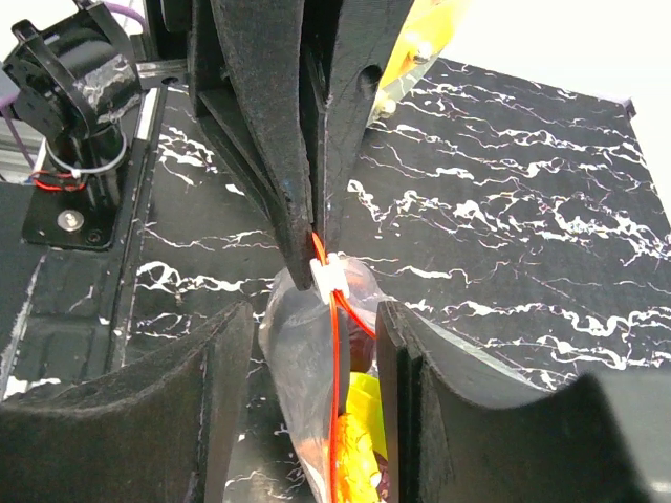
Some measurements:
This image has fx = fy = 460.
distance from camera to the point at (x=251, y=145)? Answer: 15.1 cm
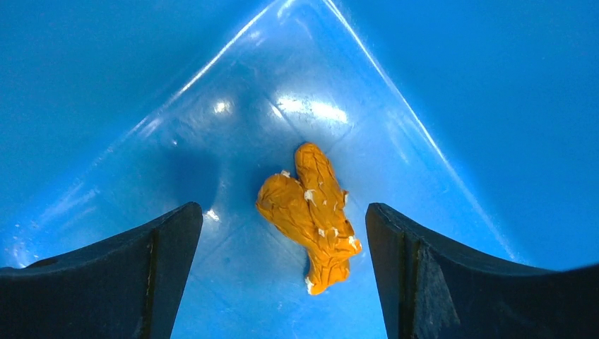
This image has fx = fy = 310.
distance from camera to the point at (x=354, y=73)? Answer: 18.3 cm
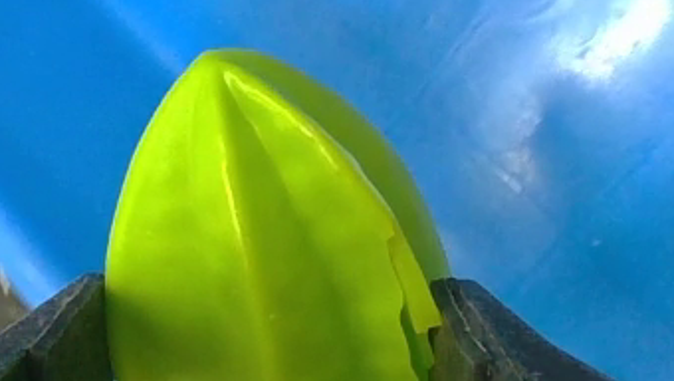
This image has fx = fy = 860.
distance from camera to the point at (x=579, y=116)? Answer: 30.1 cm
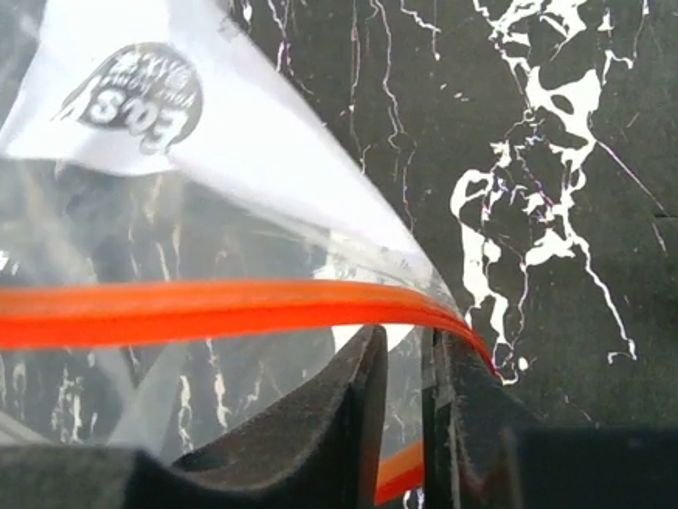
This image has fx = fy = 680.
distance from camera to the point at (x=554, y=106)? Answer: 22.0 cm
